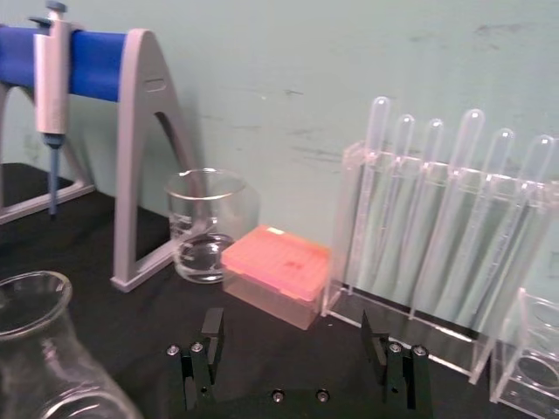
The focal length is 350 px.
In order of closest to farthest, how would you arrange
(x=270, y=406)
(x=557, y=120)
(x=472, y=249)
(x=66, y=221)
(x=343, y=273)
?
(x=270, y=406) → (x=557, y=120) → (x=472, y=249) → (x=343, y=273) → (x=66, y=221)

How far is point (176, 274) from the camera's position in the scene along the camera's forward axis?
42.7 cm

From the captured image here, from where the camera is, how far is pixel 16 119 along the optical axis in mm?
703

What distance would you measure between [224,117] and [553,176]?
341 millimetres

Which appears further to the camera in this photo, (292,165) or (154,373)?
(292,165)

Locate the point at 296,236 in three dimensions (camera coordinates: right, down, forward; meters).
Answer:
(0.023, 0.033, 0.421)

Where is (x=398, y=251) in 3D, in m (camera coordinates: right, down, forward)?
(0.132, 0.046, 0.375)

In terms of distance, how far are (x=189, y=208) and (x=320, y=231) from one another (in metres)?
0.16

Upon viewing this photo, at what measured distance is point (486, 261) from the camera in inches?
12.86

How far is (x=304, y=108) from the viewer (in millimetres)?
370

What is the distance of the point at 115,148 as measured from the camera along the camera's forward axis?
571mm

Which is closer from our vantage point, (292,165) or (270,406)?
(270,406)

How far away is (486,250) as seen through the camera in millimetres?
323

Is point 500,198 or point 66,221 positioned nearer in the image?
point 500,198

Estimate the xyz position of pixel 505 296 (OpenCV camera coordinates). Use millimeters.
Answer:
(207, 79, 310)

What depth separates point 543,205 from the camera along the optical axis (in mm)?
239

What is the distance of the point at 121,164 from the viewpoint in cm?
36.1

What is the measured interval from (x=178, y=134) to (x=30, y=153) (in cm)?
52.3

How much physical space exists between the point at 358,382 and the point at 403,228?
0.16 metres

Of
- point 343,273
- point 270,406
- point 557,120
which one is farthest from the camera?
point 343,273

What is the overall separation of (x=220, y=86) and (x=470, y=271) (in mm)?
343

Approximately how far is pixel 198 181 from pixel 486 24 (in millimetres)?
332

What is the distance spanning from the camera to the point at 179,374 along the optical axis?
12.8 cm
